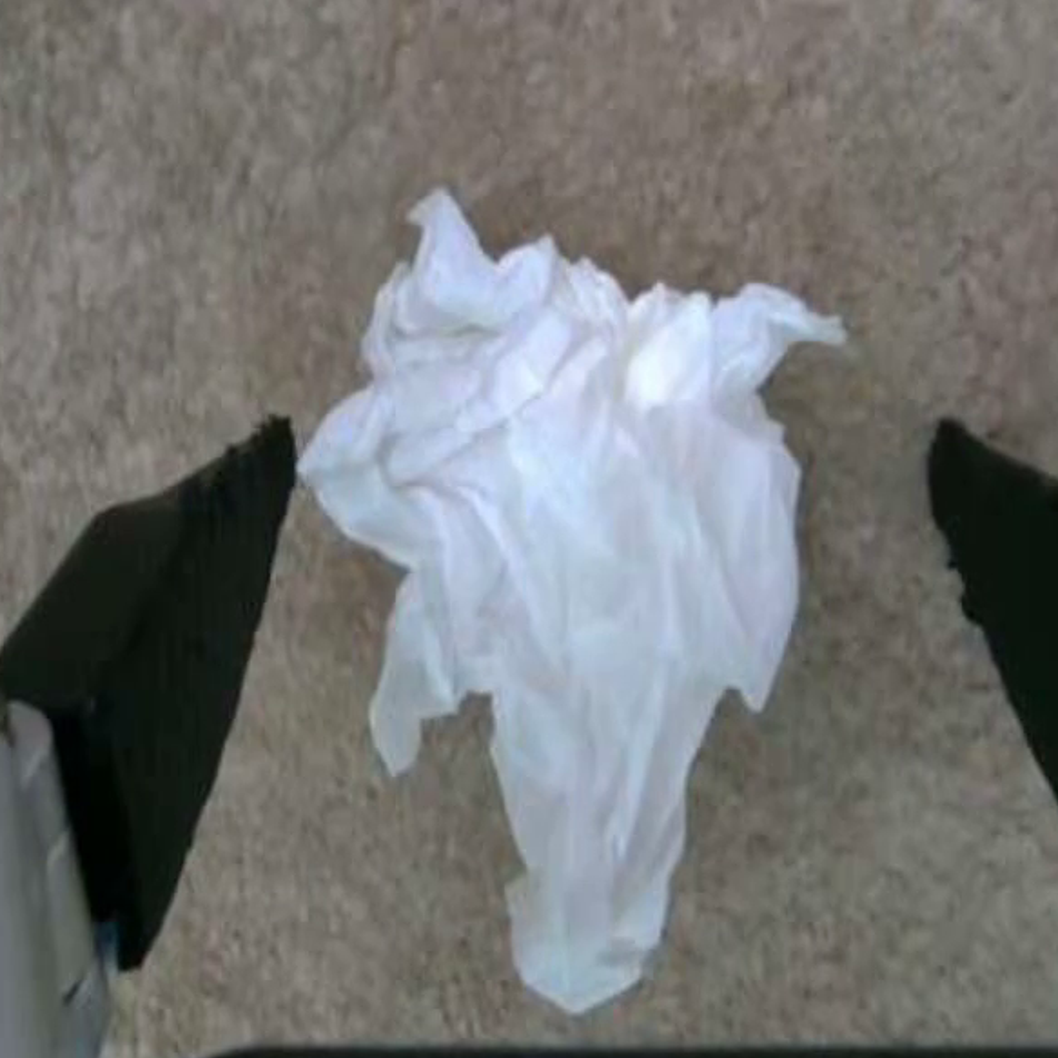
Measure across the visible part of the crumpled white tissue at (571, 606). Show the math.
True size ≈ 7.5 cm
Edges: (309, 490), (769, 693)
Apparent size = sqrt((769 - 309)^2 + (693 - 490)^2) = 503 px
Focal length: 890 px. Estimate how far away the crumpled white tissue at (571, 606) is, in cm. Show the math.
Distance from the camera = focal length * true size / apparent size = 890 * 7.5 / 503 = 13.3 cm
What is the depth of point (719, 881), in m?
0.133
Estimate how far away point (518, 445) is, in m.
0.130
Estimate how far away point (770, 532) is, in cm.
12.3
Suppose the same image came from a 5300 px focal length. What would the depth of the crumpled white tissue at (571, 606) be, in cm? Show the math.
Distance from the camera = focal length * true size / apparent size = 5300 * 7.5 / 503 = 79.0 cm
